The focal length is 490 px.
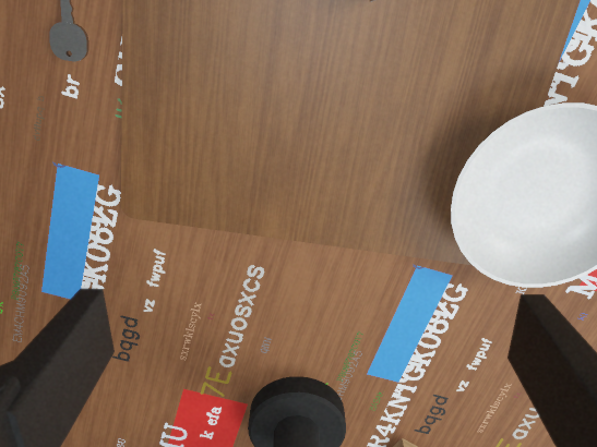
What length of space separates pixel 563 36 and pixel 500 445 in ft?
1.25

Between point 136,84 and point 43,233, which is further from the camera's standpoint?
point 43,233

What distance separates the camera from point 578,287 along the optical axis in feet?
1.36

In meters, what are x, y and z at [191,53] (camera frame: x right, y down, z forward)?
(-0.073, -0.117, 0.336)

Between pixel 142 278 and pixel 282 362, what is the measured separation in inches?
5.70

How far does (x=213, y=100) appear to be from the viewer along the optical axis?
34.9cm

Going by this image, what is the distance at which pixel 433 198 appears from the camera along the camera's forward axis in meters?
0.38

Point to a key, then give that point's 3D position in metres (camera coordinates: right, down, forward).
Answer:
(67, 28), at (-0.156, -0.131, 0.329)

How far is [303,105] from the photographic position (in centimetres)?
35.0

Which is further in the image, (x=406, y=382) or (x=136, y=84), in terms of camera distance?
(x=406, y=382)

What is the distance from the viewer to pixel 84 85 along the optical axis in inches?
13.70

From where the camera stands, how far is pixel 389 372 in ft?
1.49

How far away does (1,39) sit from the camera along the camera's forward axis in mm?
335

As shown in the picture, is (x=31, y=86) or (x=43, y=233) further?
(x=43, y=233)

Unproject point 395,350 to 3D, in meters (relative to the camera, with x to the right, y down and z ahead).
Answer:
(0.087, 0.113, 0.443)

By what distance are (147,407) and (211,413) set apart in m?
0.06

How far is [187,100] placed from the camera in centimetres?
34.9

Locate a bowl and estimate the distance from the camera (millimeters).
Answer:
[551, 195], 373 millimeters

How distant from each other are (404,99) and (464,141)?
0.06 m
